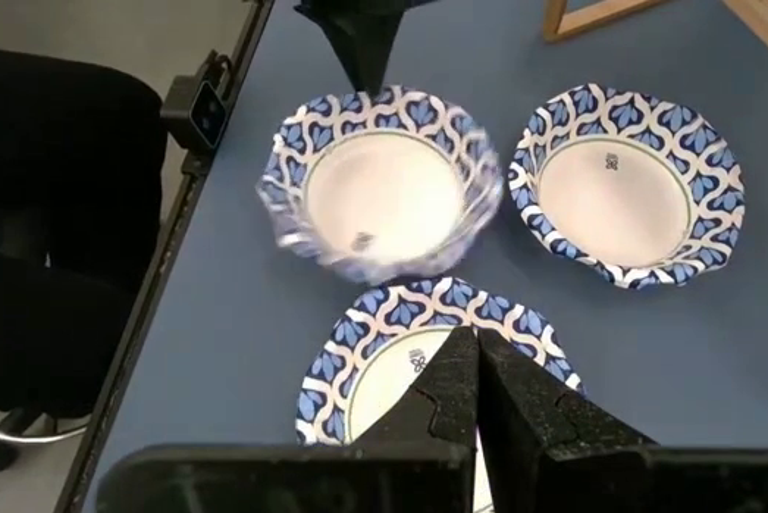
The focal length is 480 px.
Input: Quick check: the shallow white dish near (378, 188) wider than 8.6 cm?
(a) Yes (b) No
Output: (a) Yes
